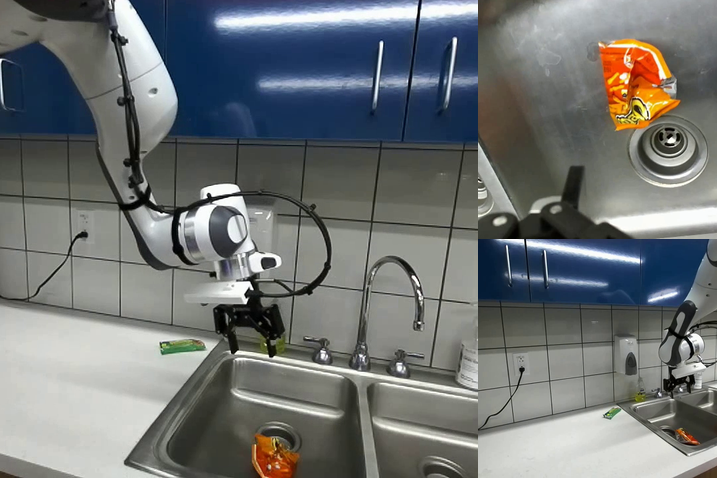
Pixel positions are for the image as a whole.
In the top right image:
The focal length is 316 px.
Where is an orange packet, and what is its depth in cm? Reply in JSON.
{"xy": [629, 85], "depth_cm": 38.2}
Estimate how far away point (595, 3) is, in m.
0.386
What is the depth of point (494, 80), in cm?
40.3
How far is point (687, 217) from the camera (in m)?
0.490
